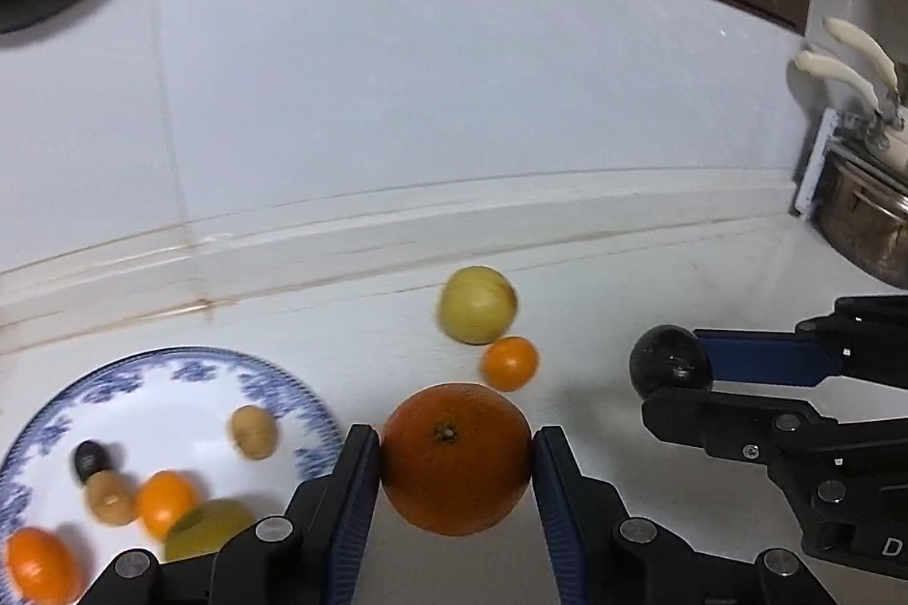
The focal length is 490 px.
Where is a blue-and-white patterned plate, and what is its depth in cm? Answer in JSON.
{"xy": [162, 407], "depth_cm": 24.7}
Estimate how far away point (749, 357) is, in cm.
14.9
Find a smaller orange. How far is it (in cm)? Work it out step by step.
Pixel: (511, 361)
Edges: (493, 342), (526, 383)
Size in the image = sqrt((526 - 493)**2 + (383 - 342)**2) = 53 px
True size ~ 3.0 cm
Distance = focal length * true size / size in the image = 490 * 3.0 / 53 = 27.7 cm
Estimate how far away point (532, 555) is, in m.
0.204
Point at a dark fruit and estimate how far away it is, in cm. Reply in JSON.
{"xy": [666, 357], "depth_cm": 14.9}
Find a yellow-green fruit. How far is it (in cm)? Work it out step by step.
Pixel: (476, 303)
Edges: (460, 340), (495, 270)
Size in the image = sqrt((495 - 460)**2 + (340 - 270)**2) = 78 px
True size ~ 4.9 cm
Distance = focal length * true size / size in the image = 490 * 4.9 / 78 = 30.8 cm
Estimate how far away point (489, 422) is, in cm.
11.5
